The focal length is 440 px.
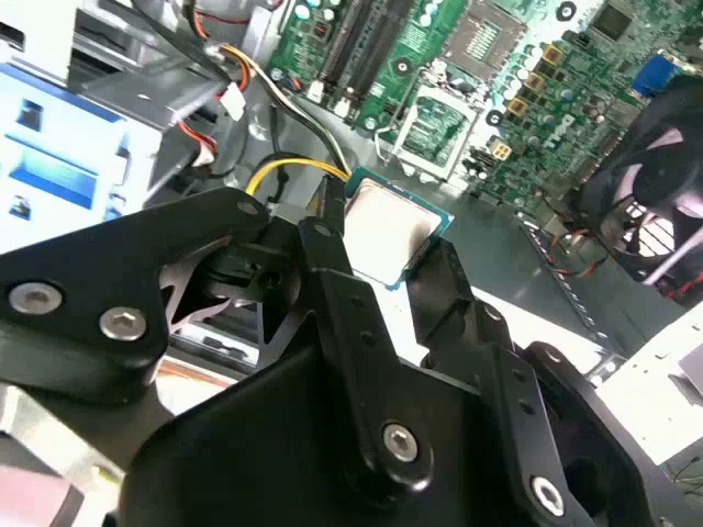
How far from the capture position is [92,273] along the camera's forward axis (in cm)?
7.2

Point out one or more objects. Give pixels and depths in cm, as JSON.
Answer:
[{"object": "socket", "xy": [436, 123], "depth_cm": 118.9}]

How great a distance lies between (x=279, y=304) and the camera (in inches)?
4.49

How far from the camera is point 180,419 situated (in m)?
0.062

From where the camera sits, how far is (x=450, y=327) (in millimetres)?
126

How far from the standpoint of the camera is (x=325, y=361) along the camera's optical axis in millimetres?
79

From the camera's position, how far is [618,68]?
109.6cm

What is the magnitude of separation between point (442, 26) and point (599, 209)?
59.6 cm

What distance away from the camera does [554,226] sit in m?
1.227

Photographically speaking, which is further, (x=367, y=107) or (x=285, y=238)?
(x=367, y=107)

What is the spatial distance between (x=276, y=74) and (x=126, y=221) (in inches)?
46.06

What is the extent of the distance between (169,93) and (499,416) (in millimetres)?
894

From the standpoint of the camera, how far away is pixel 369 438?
0.062 meters

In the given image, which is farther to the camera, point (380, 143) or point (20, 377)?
point (380, 143)

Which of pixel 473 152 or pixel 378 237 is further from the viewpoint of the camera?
pixel 473 152

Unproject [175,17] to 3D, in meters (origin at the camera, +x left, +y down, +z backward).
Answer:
(0.401, -0.557, -0.987)

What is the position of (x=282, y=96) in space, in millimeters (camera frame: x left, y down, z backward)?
(181, -441, -1166)

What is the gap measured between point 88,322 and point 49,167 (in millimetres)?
768
